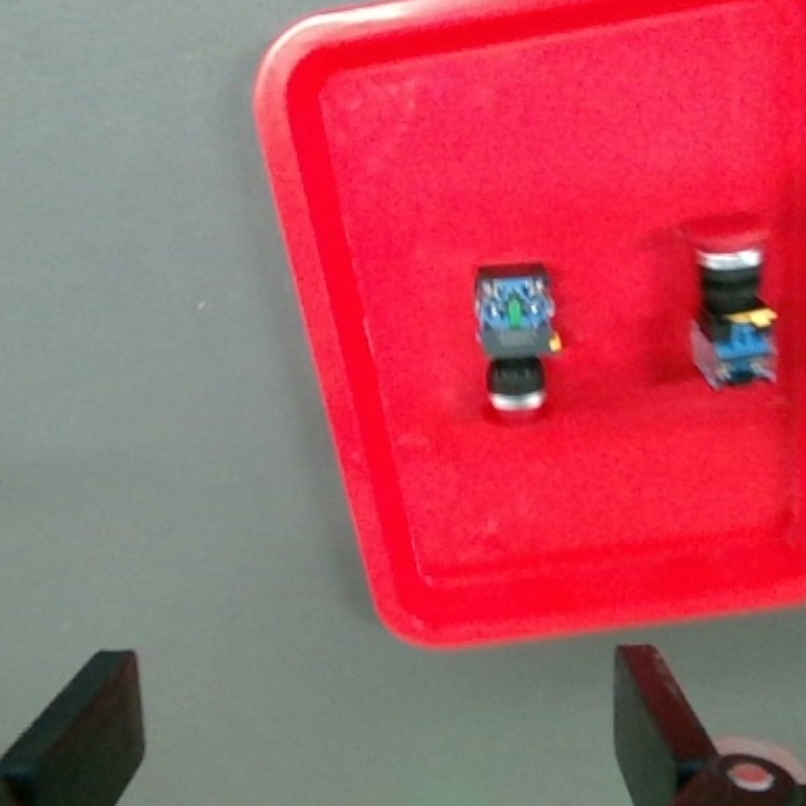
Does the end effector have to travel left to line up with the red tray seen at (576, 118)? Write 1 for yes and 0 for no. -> 0
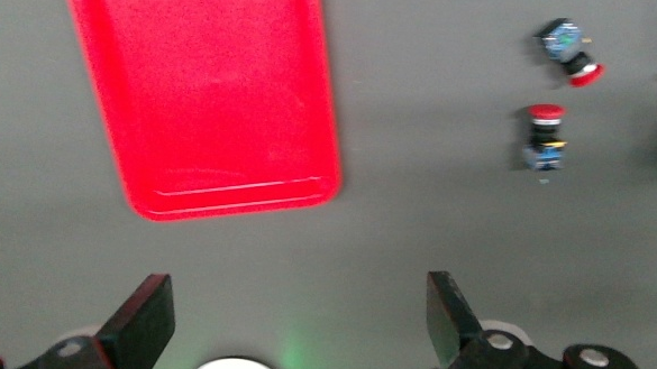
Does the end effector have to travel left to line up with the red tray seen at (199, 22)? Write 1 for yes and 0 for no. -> 1
